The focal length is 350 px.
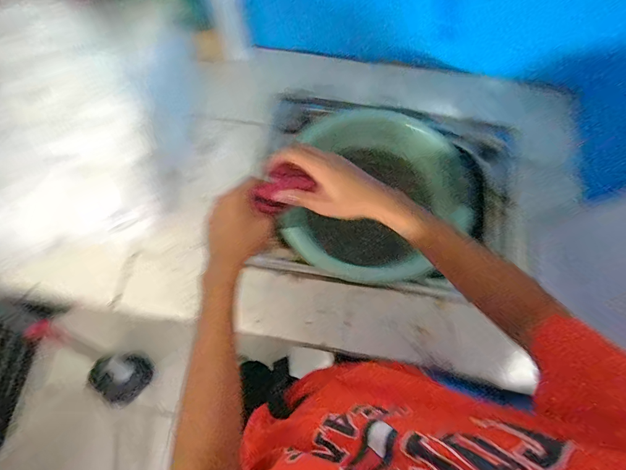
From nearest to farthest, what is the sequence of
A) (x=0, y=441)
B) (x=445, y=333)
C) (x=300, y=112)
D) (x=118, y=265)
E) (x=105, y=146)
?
(x=105, y=146), (x=445, y=333), (x=118, y=265), (x=300, y=112), (x=0, y=441)

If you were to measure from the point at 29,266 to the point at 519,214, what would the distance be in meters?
0.883

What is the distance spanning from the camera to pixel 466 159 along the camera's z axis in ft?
2.256

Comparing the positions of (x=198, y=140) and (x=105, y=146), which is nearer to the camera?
(x=105, y=146)

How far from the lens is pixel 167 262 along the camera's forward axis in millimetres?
667

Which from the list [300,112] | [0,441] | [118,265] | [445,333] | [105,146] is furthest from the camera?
[0,441]

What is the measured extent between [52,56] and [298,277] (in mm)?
463

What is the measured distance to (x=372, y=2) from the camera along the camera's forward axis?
0.647 metres

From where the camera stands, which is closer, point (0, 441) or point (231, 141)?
point (231, 141)

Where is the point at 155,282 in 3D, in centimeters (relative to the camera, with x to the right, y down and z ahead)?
(-30.2, 9.1, 67.0)

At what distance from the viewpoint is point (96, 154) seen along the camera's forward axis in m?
0.497

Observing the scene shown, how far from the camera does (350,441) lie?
1.069ft

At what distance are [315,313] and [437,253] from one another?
0.856ft

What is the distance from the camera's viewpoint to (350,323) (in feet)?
1.971

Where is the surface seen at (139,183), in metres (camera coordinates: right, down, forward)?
(-0.288, -0.085, 0.582)

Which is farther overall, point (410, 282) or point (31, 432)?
point (31, 432)

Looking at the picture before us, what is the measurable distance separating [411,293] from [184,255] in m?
0.428

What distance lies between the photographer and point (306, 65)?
0.756 meters

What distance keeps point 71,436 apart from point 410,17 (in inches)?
65.67

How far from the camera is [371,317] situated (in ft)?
1.973

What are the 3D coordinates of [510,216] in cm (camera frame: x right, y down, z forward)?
(36.7, -3.4, 65.2)

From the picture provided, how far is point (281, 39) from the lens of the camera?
29.10 inches

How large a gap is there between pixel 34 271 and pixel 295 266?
0.463 meters
